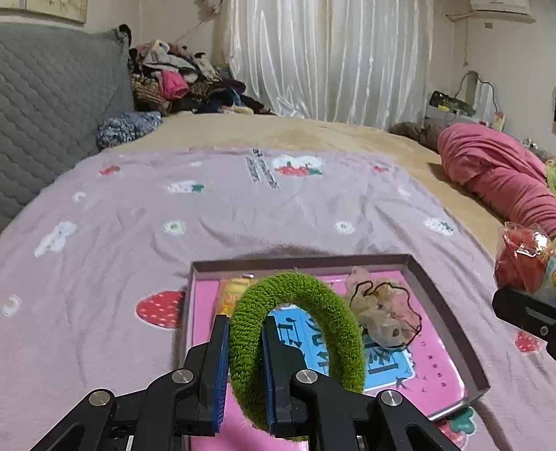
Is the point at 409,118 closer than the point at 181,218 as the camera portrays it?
No

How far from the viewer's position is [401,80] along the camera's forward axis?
7.897ft

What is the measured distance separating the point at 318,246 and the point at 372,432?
335mm

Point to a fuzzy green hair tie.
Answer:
(321, 298)

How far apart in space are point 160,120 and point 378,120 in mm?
2249

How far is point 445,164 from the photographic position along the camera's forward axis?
2.729 feet

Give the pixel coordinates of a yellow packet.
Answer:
(235,292)

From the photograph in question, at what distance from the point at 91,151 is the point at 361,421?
110.1cm

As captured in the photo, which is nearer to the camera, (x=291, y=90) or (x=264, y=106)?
(x=264, y=106)

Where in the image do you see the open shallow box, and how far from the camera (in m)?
[434,377], 0.228 m

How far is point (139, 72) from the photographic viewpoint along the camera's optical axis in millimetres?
1344

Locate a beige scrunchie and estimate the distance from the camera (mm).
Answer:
[377,310], 260 mm

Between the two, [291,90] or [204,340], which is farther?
[291,90]

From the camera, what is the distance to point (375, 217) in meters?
0.48

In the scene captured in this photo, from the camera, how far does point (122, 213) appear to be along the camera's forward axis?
0.42m

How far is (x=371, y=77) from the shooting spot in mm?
2337

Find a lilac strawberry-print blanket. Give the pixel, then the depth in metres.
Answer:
(118, 238), 0.364 metres

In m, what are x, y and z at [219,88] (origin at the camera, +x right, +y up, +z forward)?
(-0.353, 0.899, 1.587)

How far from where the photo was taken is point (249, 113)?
168.2 cm

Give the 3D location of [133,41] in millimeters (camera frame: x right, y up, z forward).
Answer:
(-1206, 1703, 1783)

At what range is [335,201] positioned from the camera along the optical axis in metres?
0.53

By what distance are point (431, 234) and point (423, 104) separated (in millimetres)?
2895
